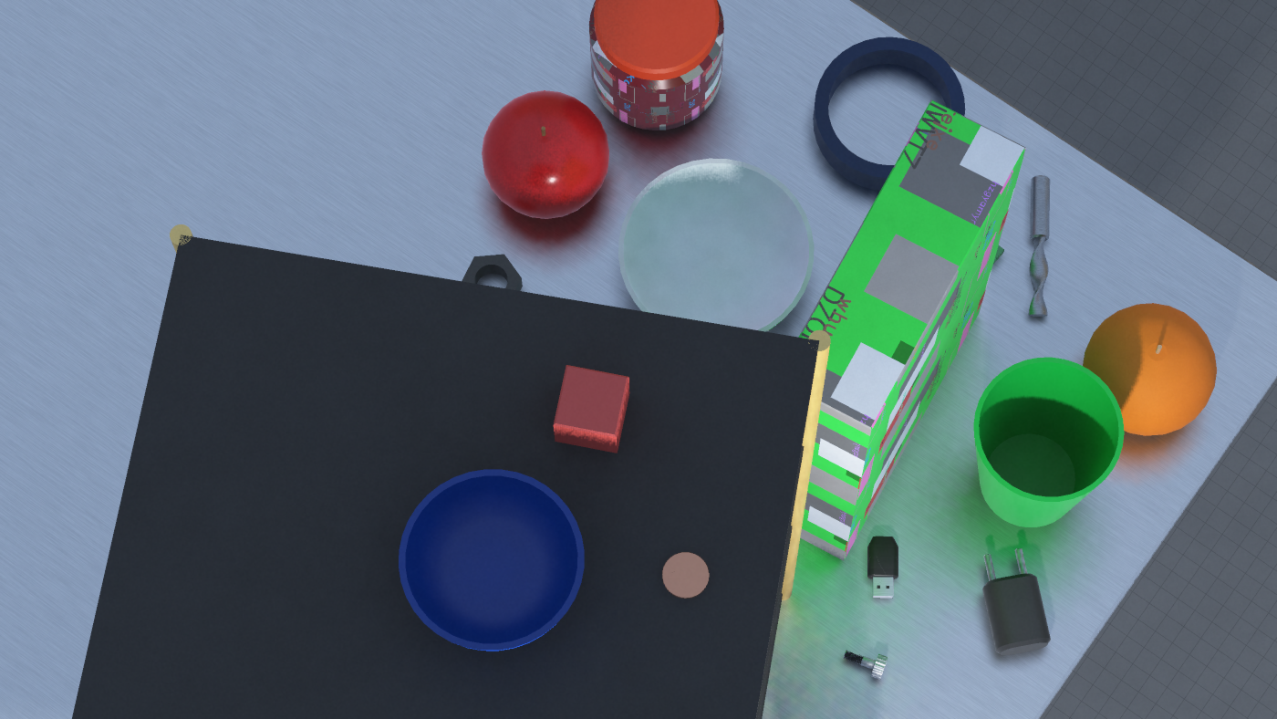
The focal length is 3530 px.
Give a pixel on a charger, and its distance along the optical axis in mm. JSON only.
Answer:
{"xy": [1015, 609], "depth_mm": 2083}

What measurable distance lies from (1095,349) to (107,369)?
0.60 m

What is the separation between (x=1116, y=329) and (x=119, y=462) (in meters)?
0.60

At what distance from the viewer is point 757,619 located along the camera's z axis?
1.58 m

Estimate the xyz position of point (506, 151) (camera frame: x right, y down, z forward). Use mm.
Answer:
(-79, -125, 2125)

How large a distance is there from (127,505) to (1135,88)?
1531 millimetres

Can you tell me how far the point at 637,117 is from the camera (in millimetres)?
2175

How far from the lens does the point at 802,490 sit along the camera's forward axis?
6.114ft

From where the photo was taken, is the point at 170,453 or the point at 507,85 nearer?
the point at 170,453

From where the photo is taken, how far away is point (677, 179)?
2.16m

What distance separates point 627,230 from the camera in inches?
84.47

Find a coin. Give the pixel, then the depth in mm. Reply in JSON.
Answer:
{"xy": [685, 575], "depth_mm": 1589}

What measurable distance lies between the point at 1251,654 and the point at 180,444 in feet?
4.62

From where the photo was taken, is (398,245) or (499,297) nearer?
(499,297)

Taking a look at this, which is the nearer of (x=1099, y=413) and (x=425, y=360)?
(x=425, y=360)

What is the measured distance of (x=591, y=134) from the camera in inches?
83.97

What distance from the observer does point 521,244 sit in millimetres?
2177

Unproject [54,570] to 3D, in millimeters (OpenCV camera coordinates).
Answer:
(-350, 127, 2120)

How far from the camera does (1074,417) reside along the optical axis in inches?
82.27
